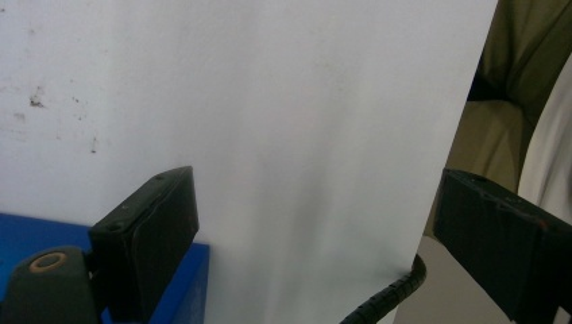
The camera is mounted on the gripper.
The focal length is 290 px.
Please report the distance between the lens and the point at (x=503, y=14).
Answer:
0.282 m
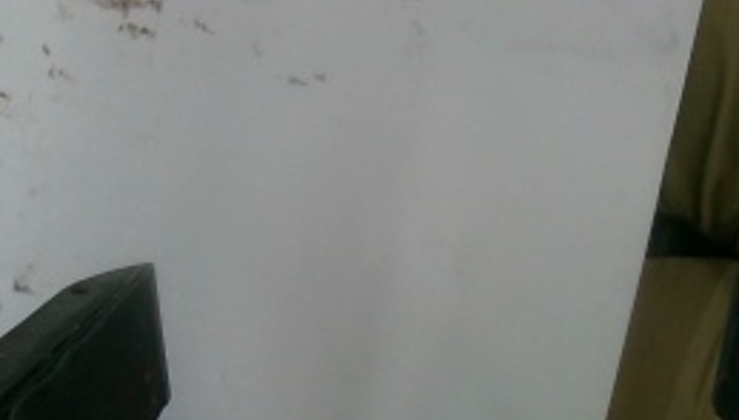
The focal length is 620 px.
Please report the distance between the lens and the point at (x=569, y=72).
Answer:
0.267 m
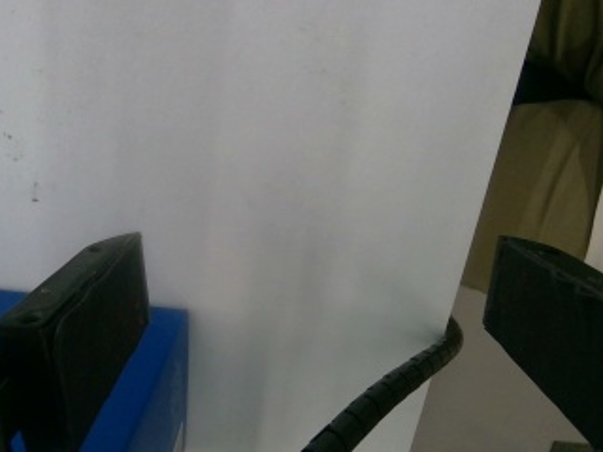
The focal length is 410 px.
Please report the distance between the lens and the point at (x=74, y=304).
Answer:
0.066 m
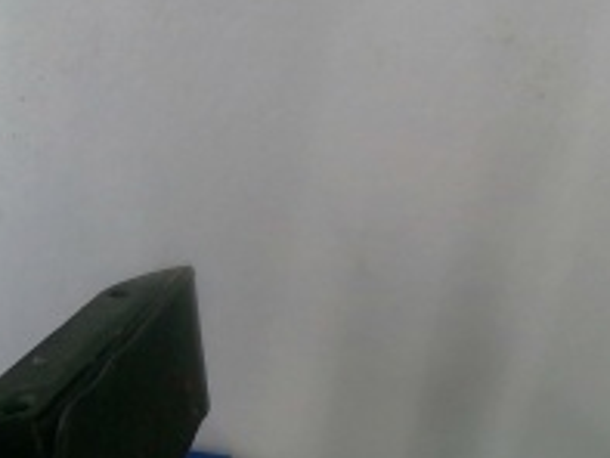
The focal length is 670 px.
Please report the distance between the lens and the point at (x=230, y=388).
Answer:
0.194 m
